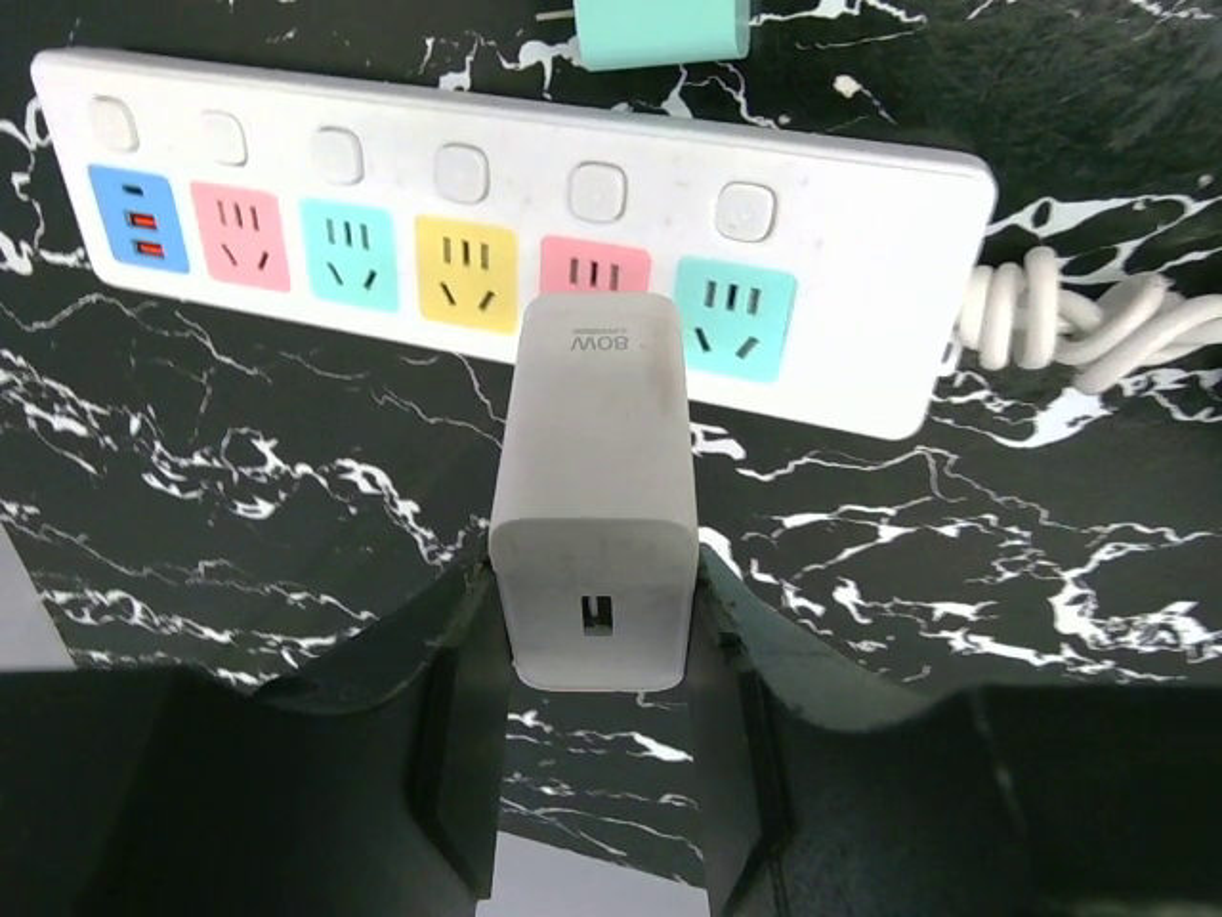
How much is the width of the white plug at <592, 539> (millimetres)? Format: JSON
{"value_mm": 29}
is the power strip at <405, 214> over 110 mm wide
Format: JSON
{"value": false}
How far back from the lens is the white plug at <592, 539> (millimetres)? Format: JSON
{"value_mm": 109}
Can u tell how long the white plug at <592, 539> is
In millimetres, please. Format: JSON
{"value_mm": 73}
